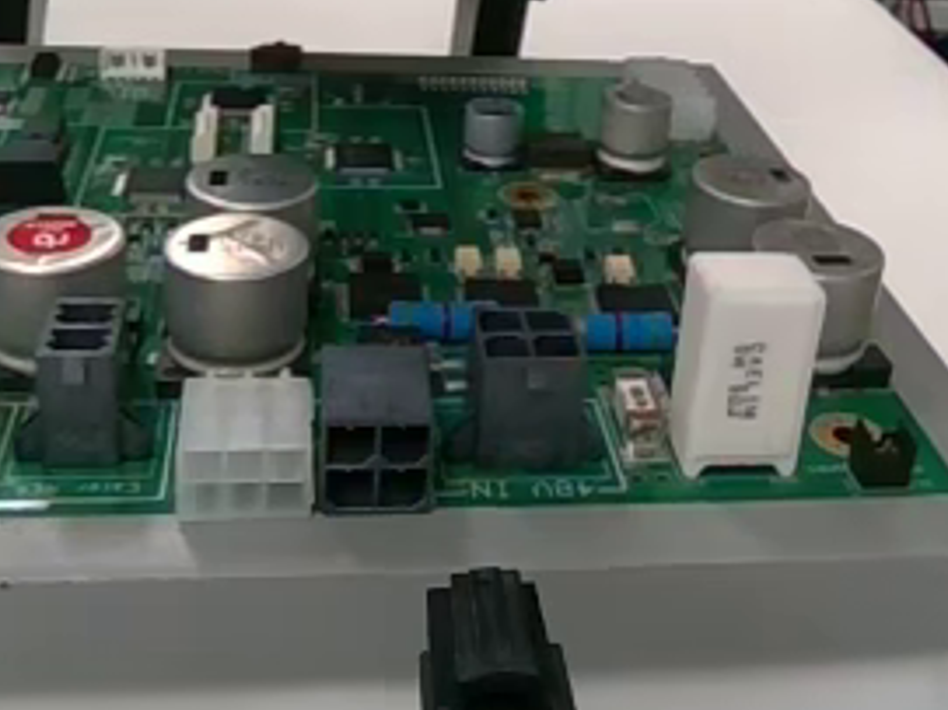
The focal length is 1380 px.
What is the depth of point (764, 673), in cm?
16.0
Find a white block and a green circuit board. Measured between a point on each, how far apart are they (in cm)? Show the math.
White block: at (746, 348), depth ≈ 15.4 cm
Green circuit board: at (397, 190), depth ≈ 22.0 cm
Difference in the image plane ≈ 4.9 cm
Depth difference = 22.0 - 15.4 = 6.6 cm
Distance = sqrt(difference in the image plane^2 + depth difference^2) = sqrt(4.9^2 + 6.6^2) = 8.2 cm
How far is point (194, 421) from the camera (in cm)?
14.6
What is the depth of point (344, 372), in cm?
15.1
